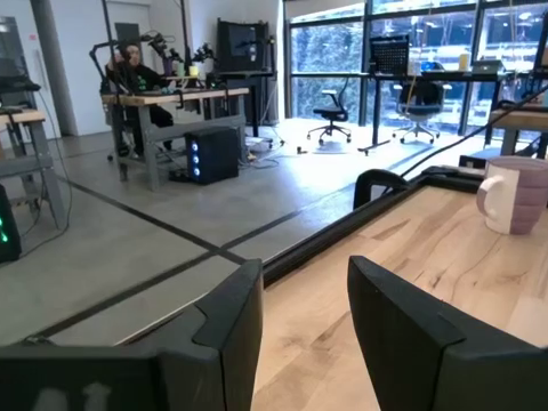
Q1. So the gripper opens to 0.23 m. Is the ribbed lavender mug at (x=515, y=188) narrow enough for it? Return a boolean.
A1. true

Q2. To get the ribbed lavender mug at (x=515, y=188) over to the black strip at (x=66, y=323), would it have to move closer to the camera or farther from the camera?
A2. farther

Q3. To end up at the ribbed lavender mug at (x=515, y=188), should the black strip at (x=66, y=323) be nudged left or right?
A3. right

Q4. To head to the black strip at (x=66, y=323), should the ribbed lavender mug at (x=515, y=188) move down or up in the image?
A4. down

